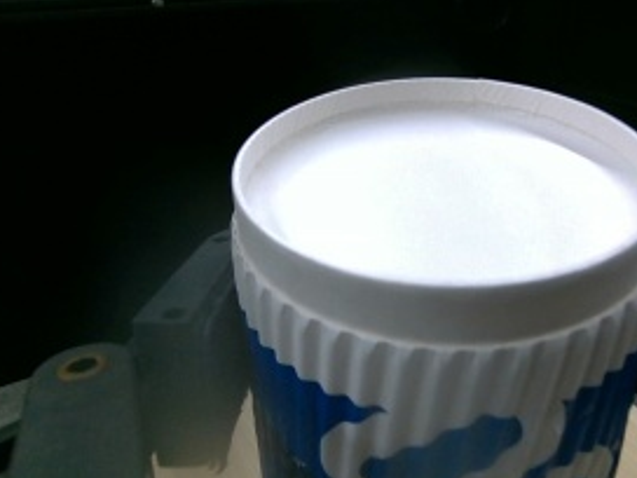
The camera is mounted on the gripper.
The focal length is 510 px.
sensor-to-surface at x=607, y=97 distance:
120.1cm.
which nearer the surface at x=312, y=64 or the surface at x=343, y=137:
The surface at x=343, y=137.
depth of the surface at x=361, y=174:
7.9cm.
